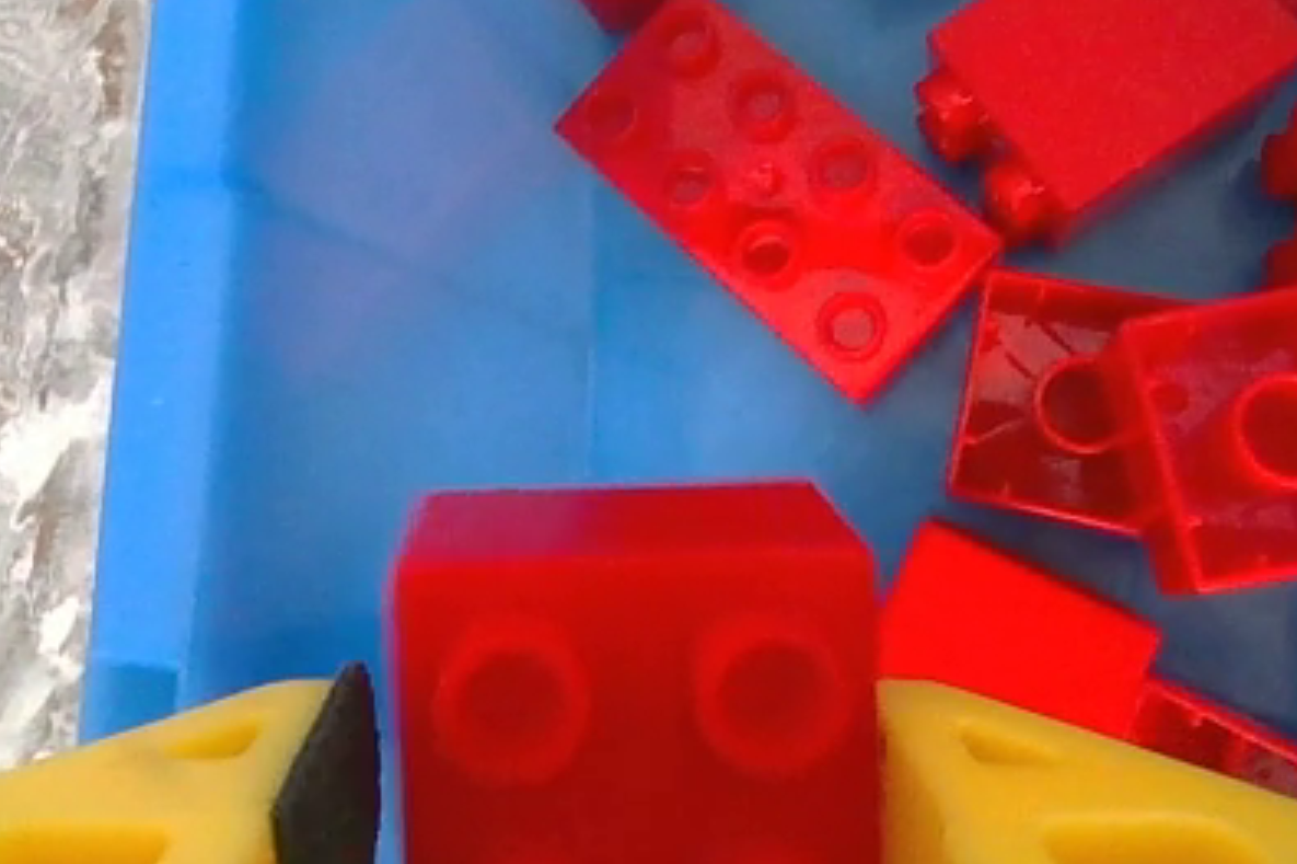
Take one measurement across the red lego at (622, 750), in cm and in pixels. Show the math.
True size ≈ 3.0 cm
Opposite edges: (401, 758), (873, 741)
Size in pixels = √((873 - 401)² + (758 - 741)²) = 472 px
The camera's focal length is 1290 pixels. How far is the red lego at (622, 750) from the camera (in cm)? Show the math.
Distance from the camera = focal length × true size / size in pixels = 1290 × 3.0 / 472 = 8.2 cm
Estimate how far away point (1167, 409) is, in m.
0.159
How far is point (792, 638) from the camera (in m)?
0.079
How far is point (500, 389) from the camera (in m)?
0.176
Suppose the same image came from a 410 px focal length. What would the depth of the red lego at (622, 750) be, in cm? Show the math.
Distance from the camera = focal length × true size / size in pixels = 410 × 3.0 / 472 = 2.6 cm
